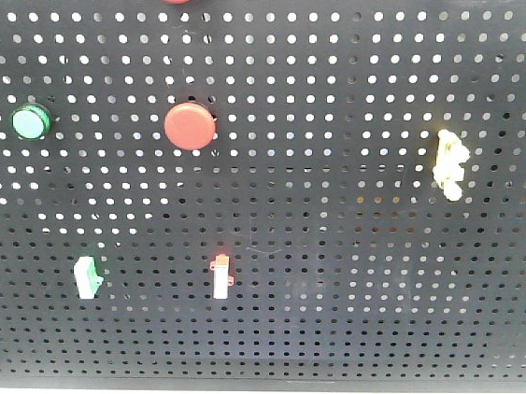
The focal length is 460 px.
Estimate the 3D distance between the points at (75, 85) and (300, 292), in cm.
27.8
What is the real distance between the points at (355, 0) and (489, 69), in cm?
11.9
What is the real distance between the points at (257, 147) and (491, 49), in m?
0.197
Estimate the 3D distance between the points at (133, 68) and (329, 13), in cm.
15.5
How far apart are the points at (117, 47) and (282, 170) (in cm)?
16.4
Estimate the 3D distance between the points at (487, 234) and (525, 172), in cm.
6.7
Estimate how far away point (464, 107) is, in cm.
37.1
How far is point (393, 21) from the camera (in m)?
0.342
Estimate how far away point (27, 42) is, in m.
0.347
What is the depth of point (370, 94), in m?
0.364
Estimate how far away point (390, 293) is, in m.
0.454
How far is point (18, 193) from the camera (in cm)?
40.6
